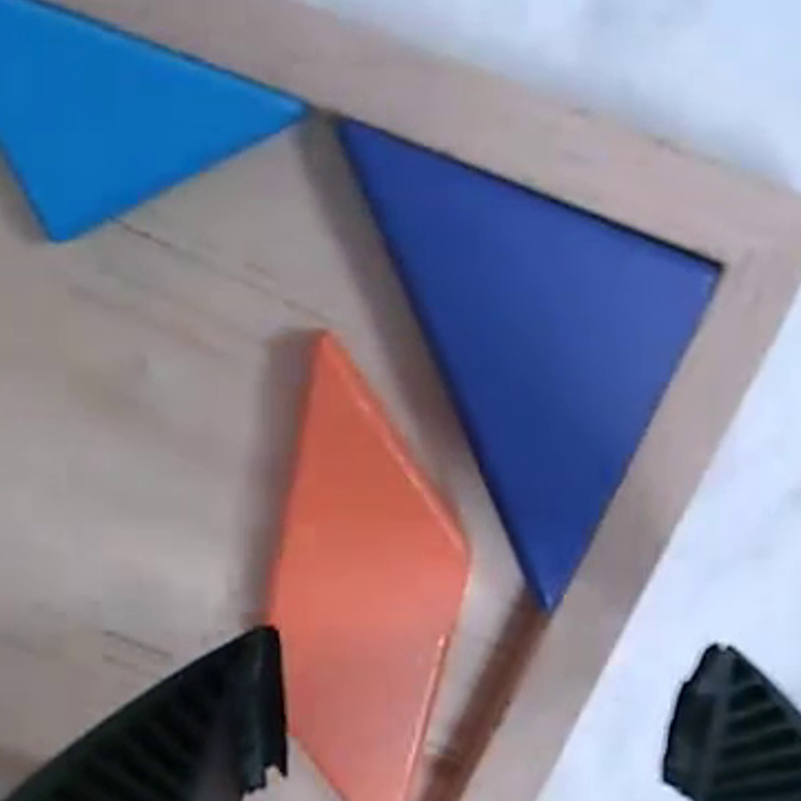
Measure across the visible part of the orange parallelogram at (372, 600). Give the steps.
Physical size: about 2.5 cm
Edge pixels: (266, 581), (461, 617)
Size in the image = sqrt((461 - 266)^2 + (617 - 581)^2) = 198 px
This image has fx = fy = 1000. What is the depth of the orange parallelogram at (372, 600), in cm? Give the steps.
Distance from the camera = focal length * physical size / size in the image = 1000 * 2.5 / 198 = 12.6 cm
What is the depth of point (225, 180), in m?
0.118
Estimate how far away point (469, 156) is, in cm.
11.1
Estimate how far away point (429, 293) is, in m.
0.115
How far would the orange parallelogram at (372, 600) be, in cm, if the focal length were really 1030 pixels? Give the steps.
Distance from the camera = focal length * physical size / size in the image = 1030 * 2.5 / 198 = 13.0 cm
